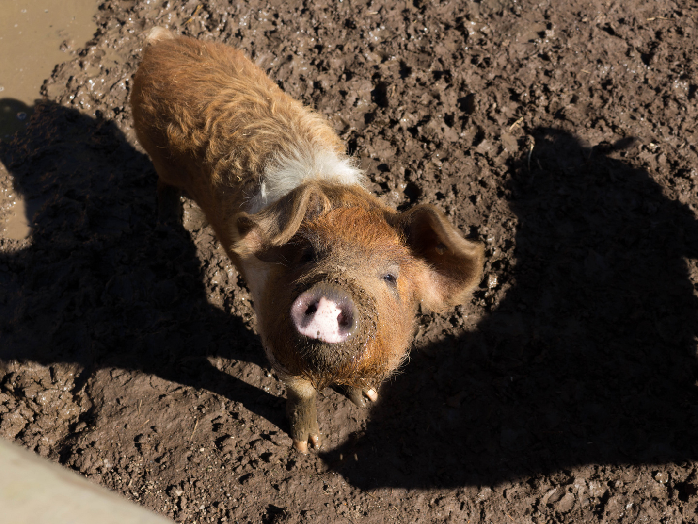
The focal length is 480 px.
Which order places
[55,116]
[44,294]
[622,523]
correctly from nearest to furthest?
[622,523], [44,294], [55,116]

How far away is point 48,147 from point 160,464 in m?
4.04

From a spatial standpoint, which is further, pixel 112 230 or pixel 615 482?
pixel 112 230

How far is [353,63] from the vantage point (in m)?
5.99

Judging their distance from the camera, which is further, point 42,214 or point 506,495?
point 42,214

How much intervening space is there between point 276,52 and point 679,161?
483 centimetres

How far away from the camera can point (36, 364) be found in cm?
422

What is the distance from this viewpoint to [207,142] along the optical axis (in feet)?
12.1

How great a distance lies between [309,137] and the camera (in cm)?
374

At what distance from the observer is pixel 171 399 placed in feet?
13.2

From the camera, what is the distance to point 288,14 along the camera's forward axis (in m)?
6.47

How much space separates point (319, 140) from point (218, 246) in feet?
6.08

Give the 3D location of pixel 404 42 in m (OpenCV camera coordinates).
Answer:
(0.71, -2.80, 6.13)

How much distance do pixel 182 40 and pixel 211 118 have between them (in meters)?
1.31

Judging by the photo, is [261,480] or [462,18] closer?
[261,480]

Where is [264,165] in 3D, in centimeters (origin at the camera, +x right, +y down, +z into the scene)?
(-60, -69, 343)

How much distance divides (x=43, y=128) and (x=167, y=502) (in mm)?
4700

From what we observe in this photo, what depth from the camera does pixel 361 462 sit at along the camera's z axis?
386 centimetres

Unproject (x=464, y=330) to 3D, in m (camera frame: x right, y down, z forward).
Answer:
(1.05, 0.62, 4.39)

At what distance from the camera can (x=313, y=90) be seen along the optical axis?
231 inches

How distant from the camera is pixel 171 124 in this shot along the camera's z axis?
394 cm

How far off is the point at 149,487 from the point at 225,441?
62cm

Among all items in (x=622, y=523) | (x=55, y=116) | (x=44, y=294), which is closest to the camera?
(x=622, y=523)
